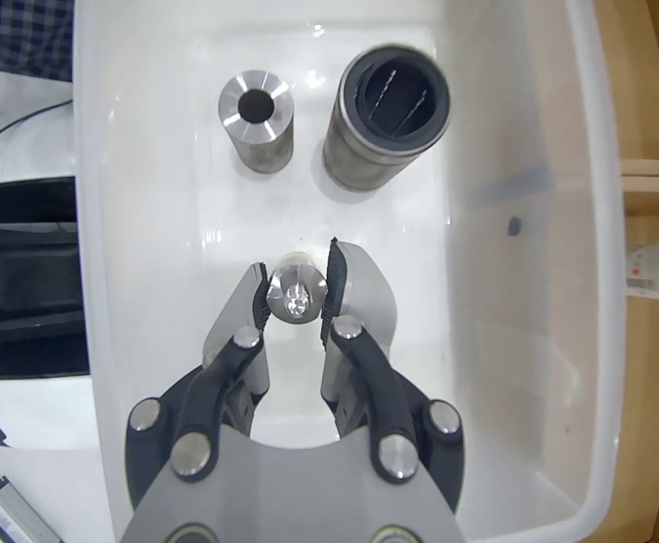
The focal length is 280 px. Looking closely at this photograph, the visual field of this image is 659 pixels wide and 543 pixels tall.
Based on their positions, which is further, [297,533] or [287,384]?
[287,384]

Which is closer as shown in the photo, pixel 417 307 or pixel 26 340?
pixel 417 307

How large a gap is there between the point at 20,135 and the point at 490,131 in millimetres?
627

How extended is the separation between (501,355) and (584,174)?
10.3cm

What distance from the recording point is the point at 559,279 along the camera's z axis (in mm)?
123

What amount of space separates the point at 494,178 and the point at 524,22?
2.87 inches

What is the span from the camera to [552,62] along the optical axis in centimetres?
11.2

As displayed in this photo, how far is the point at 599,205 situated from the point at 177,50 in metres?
0.251

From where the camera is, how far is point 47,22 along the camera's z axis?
29.2 cm

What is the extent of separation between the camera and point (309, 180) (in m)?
0.188

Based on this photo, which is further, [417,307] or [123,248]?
[417,307]

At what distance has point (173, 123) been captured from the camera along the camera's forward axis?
0.173 metres

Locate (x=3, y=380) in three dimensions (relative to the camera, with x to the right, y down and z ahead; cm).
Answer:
(-52.0, 17.7, 36.8)

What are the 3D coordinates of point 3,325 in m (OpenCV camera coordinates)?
(-0.545, 0.093, 0.389)

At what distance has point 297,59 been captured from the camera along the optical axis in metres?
0.182

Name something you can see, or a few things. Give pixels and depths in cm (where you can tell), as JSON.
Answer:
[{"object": "clear plastic bin", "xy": [84, 201]}, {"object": "larger black-ended linear bearing", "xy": [386, 124]}, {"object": "bored steel bushing", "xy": [256, 122], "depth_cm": 13.9}]

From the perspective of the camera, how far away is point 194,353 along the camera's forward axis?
18.3cm

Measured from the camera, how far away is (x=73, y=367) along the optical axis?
1.315ft
